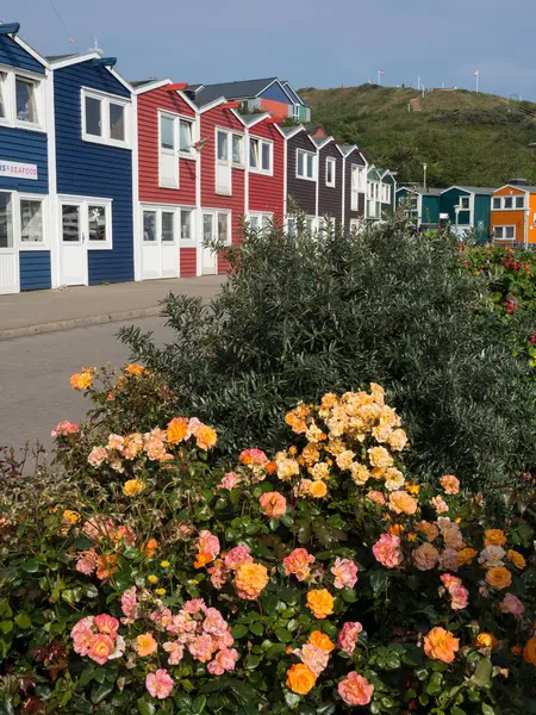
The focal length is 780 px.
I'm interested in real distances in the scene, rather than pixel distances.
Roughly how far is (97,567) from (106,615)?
0.24 meters

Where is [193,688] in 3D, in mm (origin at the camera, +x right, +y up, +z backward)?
(-192, -851, -2021)

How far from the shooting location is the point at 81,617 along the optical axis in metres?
2.17

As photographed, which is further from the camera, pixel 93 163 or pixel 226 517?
pixel 93 163

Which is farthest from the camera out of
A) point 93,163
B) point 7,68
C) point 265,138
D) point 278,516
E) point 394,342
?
point 265,138

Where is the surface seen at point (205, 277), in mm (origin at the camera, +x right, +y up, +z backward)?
(-2184, 2807, -27406)

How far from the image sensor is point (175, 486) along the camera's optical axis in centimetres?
277

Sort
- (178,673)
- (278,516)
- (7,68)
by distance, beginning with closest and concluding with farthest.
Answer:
1. (178,673)
2. (278,516)
3. (7,68)

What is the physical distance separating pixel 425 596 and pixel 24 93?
19814 millimetres

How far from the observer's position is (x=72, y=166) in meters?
21.1

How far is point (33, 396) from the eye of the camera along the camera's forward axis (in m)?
8.02

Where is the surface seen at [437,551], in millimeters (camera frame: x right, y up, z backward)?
(501, -571, -2314)

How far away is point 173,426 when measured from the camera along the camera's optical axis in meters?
2.96

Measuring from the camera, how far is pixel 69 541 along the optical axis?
2.38 metres

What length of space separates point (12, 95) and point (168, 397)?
680 inches

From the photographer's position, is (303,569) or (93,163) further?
(93,163)

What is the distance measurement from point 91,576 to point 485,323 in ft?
8.71

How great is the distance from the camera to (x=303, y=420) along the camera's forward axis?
3.16m

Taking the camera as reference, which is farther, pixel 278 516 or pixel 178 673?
pixel 278 516

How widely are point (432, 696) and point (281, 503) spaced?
0.78 metres

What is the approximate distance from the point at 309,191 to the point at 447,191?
111ft

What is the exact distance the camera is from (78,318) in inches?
560

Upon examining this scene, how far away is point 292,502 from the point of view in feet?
9.32
